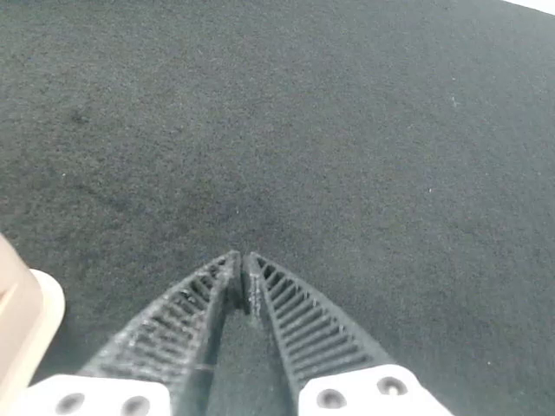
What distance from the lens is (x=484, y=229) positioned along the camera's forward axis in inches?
7.91

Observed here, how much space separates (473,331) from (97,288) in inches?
6.32

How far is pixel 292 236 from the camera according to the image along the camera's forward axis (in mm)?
183

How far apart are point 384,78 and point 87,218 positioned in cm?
18.7

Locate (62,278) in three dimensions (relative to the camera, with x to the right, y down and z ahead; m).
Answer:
(-0.085, 0.031, 0.160)

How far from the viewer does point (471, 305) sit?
0.179 metres

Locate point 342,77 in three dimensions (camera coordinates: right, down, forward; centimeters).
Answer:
(4.2, -7.6, 24.1)

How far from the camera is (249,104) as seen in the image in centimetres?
22.0

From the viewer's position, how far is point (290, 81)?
0.233m

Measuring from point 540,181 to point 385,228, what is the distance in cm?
10.4

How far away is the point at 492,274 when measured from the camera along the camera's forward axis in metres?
0.189

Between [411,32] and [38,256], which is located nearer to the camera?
[38,256]

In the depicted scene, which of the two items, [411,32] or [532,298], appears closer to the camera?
[532,298]

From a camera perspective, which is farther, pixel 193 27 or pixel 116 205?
pixel 193 27

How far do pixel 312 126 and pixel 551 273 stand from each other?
0.140 m

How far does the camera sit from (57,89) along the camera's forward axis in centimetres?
20.7

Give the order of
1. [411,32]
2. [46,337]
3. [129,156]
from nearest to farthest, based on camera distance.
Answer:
[46,337]
[129,156]
[411,32]

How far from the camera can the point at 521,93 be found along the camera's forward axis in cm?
25.9

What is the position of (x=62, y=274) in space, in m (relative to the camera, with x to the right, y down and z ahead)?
(-0.086, 0.029, 0.161)

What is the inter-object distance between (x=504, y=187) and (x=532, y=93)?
90 millimetres

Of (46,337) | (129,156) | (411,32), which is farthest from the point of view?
(411,32)

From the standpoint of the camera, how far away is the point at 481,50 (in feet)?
0.904

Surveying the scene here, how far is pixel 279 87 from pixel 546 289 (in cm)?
17.2
